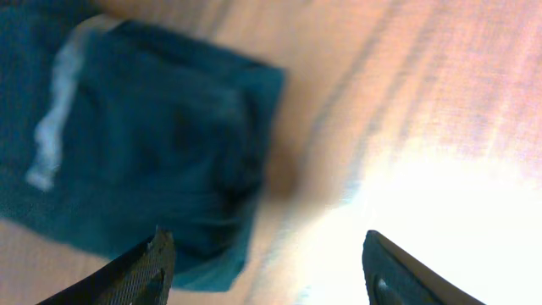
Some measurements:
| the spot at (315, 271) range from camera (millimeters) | 145 |
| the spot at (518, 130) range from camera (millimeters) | 129 |
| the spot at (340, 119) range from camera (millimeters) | 140 |
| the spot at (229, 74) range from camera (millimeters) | 112 |
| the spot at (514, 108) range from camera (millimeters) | 129 |
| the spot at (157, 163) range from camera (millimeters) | 106 |
